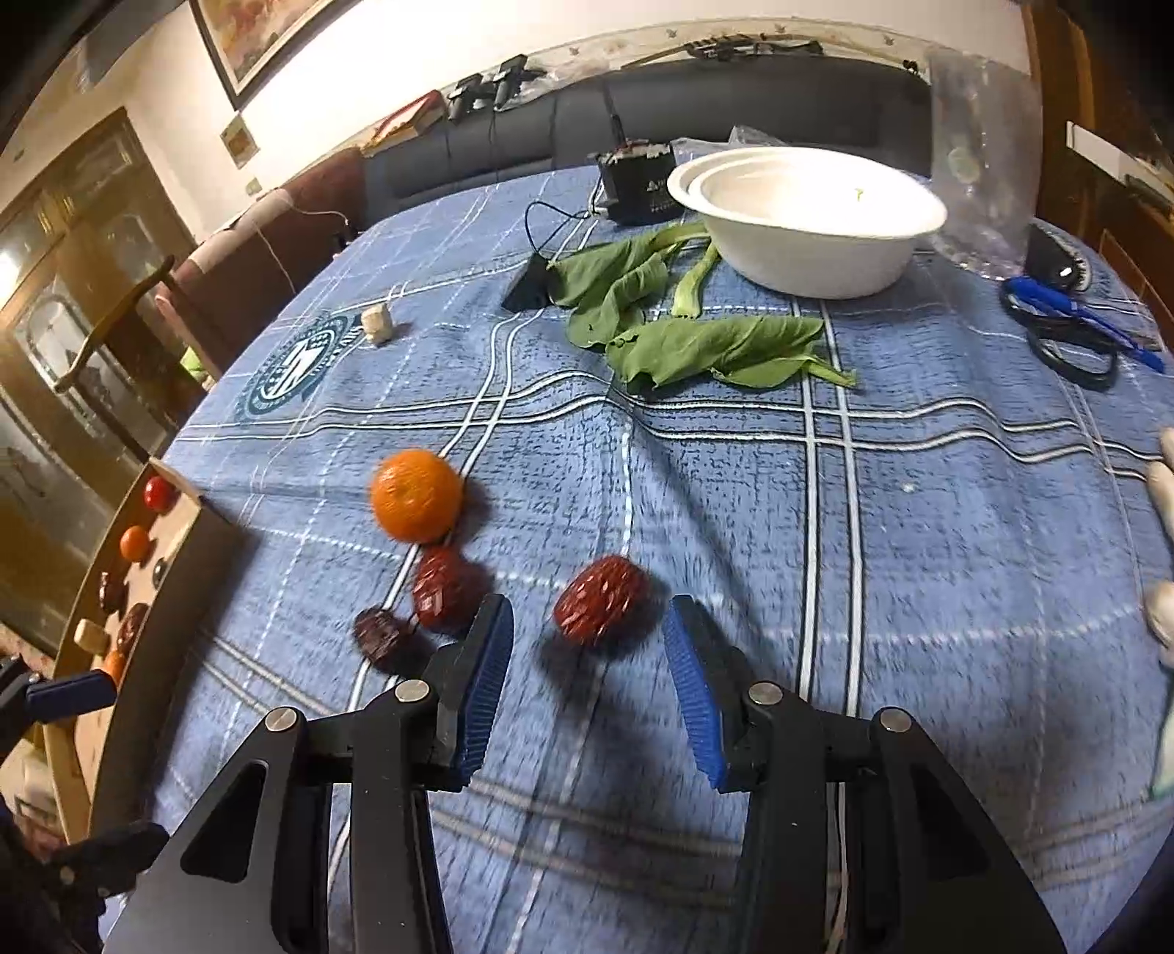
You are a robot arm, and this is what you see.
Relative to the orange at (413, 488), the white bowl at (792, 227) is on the right in the image.
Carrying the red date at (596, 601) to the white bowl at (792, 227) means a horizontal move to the right in the frame.
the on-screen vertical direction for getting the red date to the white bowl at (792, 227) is up
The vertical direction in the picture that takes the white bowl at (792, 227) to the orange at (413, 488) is down.
